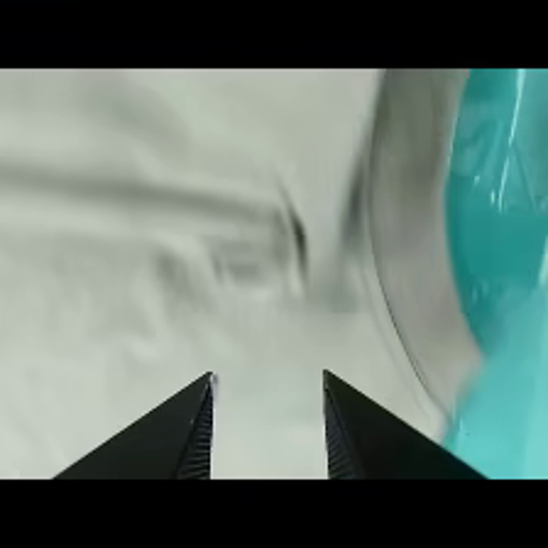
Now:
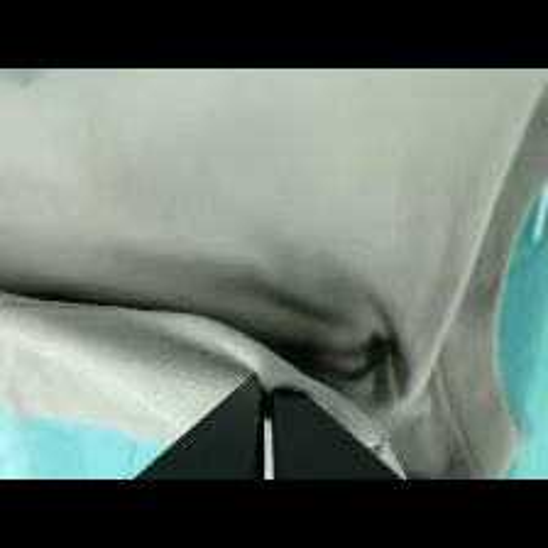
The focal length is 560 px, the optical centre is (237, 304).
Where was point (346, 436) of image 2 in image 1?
on the gripper
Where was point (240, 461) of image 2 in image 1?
on the gripper
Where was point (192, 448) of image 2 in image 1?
on the gripper
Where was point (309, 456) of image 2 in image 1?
on the gripper
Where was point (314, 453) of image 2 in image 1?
on the gripper
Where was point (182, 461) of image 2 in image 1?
on the gripper
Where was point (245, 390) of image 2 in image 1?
on the gripper
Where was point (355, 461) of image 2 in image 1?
on the gripper
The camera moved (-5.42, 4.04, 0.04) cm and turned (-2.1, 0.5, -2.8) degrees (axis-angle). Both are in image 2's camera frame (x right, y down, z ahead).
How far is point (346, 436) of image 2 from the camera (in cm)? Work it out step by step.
Same point in image 1: it moves with the camera, so can't triangulate
Estimated depth ≈ 12.5 cm
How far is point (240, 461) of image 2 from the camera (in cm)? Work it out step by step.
Same point in image 1: it moves with the camera, so can't triangulate
Estimated depth ≈ 11.4 cm
